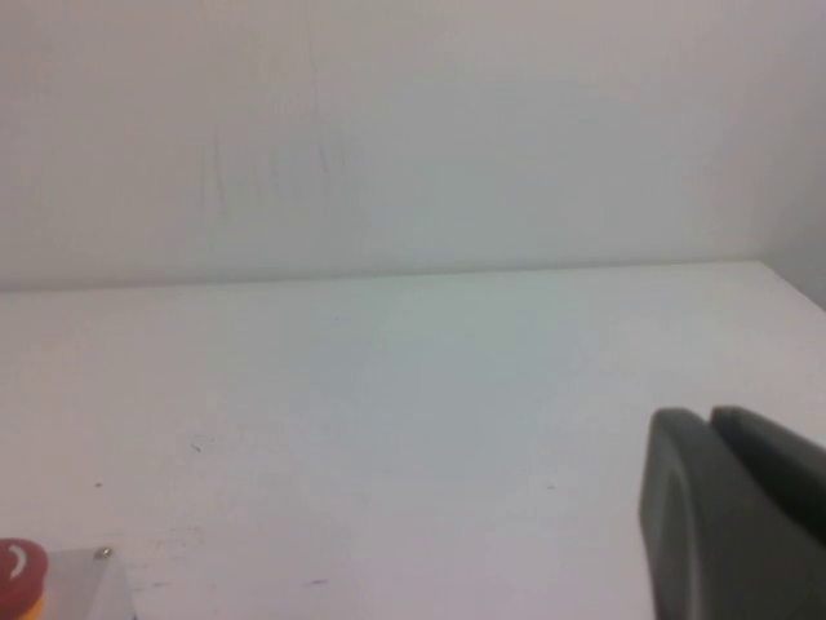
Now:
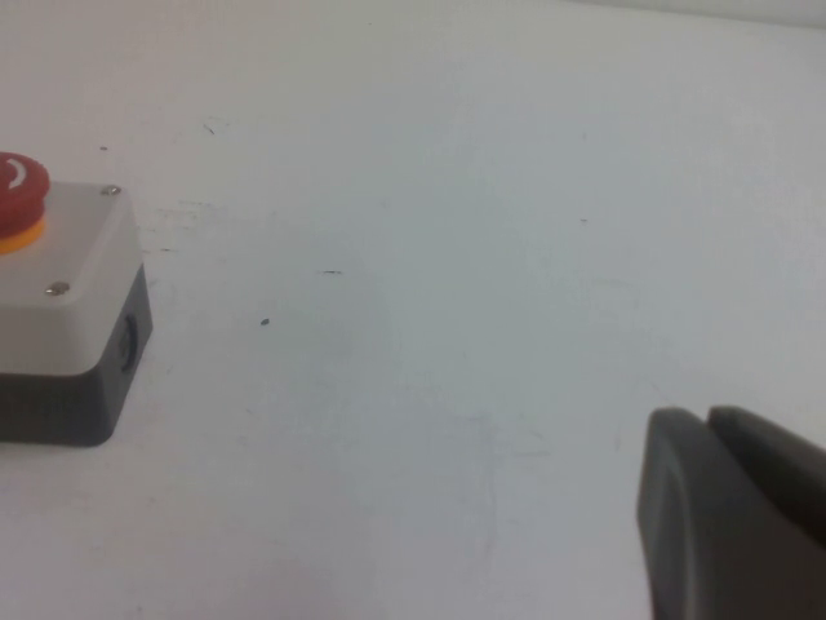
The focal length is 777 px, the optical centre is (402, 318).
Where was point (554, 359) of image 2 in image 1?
out of view
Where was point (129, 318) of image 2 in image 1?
out of view
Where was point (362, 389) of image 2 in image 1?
out of view
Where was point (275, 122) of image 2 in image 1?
[255, 430]
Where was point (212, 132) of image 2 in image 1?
[197, 450]
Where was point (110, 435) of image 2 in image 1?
out of view
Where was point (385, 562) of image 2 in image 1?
out of view
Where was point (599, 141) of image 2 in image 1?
[553, 402]
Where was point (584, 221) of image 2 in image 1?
[550, 487]
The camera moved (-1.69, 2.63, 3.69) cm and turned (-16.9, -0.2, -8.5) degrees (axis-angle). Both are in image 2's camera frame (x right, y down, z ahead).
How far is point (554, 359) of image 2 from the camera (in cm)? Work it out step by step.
In image 1: out of view, so can't triangulate
Depth ≈ 32.6 cm
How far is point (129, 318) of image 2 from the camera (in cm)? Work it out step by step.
In image 1: out of view, so can't triangulate
Depth ≈ 28.6 cm
